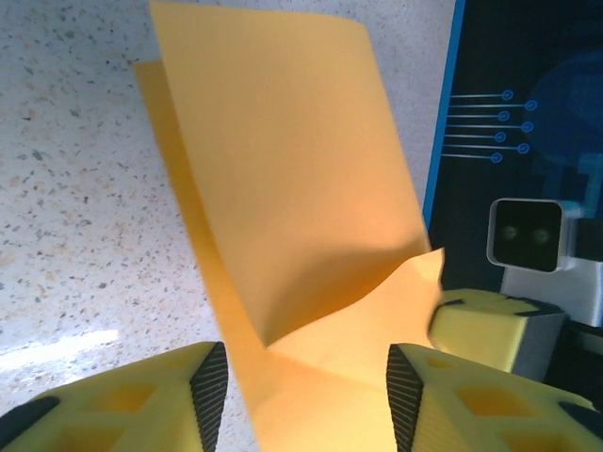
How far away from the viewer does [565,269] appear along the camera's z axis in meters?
0.194

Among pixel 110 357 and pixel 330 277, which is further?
pixel 110 357

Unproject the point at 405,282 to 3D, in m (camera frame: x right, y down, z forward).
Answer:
(0.043, 0.024, 0.151)

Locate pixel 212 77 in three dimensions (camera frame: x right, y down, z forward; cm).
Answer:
(-2.8, -4.7, 11.7)

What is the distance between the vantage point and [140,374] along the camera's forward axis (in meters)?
0.071

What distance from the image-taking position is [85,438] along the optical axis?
5.8 centimetres

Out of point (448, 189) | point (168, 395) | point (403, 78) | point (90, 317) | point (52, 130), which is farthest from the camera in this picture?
point (448, 189)

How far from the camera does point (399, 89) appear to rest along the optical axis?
481mm

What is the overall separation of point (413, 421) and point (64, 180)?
0.182 meters

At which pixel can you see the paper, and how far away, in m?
(301, 188), 0.132 m

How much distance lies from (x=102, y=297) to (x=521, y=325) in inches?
8.26

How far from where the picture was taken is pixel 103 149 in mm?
189

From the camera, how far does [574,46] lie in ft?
1.912

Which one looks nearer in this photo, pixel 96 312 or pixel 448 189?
pixel 96 312

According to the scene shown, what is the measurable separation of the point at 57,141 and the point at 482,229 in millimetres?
659

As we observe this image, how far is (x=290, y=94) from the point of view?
0.130 meters

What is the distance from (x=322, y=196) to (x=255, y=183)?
2.7 centimetres

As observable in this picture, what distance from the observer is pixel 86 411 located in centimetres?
6.0
